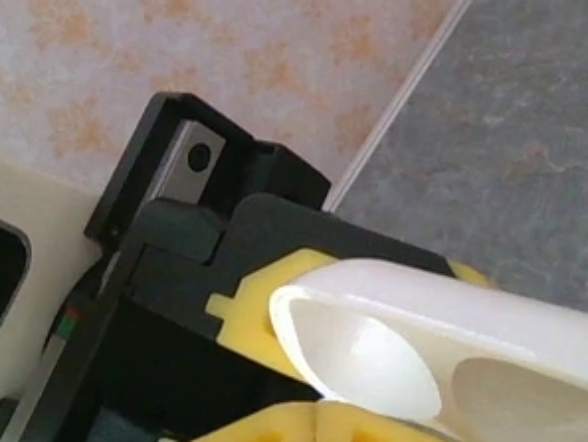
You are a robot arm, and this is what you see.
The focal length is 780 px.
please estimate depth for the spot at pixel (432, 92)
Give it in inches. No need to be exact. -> Roughly 27 in
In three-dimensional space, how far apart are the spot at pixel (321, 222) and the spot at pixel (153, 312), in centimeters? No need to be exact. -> Roughly 3 cm
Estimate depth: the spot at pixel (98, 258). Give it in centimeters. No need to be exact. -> Roughly 16 cm
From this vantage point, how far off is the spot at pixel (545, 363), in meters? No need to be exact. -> Roughly 0.08 m
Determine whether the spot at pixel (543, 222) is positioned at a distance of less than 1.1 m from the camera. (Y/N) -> Y
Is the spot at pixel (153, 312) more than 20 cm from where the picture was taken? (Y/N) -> N
